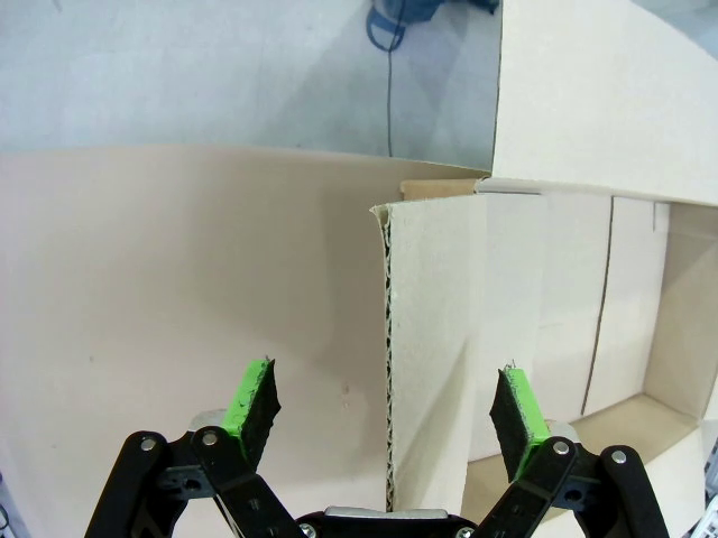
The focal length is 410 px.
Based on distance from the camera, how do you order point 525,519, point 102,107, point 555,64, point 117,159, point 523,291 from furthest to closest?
1. point 102,107
2. point 523,291
3. point 117,159
4. point 555,64
5. point 525,519

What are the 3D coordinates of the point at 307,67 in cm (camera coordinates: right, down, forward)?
(-14.1, -57.5, 102.4)

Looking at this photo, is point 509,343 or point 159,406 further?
point 509,343

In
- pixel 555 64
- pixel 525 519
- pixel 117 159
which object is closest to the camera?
pixel 525 519

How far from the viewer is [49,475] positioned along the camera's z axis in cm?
24.2

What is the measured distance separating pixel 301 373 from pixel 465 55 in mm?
1199

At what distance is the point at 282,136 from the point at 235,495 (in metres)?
1.072

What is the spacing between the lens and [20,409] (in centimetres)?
22.8

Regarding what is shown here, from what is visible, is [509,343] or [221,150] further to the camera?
[509,343]

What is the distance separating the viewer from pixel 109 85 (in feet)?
2.882

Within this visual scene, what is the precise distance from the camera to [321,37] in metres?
1.014

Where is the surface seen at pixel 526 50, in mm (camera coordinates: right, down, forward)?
(80, -107, 163)

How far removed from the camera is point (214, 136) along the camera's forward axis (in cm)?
99.7

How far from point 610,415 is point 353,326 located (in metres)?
0.343

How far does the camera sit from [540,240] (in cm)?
32.4

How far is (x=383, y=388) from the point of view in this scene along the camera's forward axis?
12.30 inches

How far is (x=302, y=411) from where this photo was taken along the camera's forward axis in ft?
0.971

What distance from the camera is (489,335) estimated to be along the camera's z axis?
325 mm

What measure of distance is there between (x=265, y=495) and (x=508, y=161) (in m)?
0.166

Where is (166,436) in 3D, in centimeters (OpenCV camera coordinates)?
(-14.6, 12.3, 26.8)

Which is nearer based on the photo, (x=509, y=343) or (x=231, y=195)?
(x=231, y=195)

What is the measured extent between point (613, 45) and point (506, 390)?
0.200 metres

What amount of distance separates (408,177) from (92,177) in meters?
0.220
